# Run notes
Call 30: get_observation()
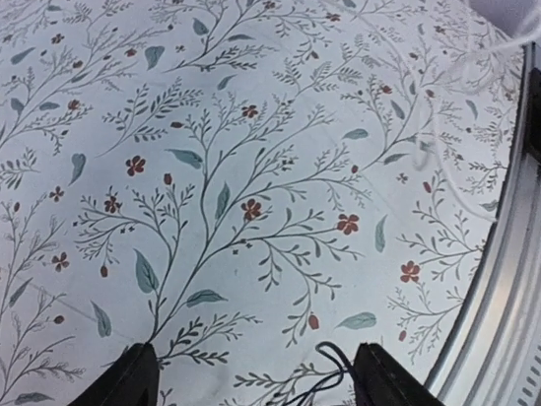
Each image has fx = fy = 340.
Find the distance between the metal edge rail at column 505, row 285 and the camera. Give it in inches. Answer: roughly 9.8 inches
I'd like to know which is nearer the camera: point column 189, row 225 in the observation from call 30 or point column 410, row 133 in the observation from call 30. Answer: point column 189, row 225 in the observation from call 30
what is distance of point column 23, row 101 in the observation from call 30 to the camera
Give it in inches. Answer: roughly 9.9 inches
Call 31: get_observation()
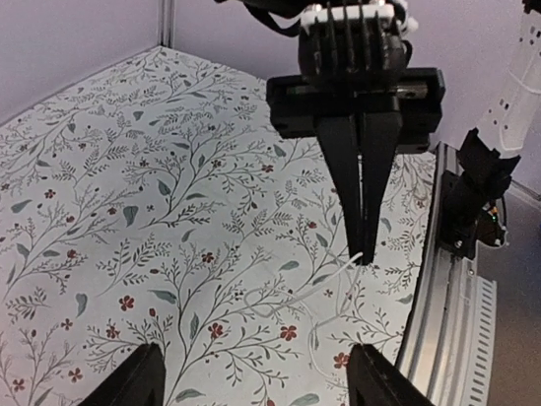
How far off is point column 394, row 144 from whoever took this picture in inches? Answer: roughly 6.4 inches
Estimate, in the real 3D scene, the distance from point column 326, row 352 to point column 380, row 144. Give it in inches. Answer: roughly 9.4 inches
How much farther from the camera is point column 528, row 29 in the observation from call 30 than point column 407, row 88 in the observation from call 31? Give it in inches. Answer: 10.7 inches
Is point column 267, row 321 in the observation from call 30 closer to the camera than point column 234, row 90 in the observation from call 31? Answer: yes
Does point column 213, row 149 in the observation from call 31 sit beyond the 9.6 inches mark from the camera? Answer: yes
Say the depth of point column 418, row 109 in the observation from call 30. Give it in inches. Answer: roughly 12.1 inches
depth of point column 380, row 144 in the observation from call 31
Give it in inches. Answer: roughly 6.4 inches
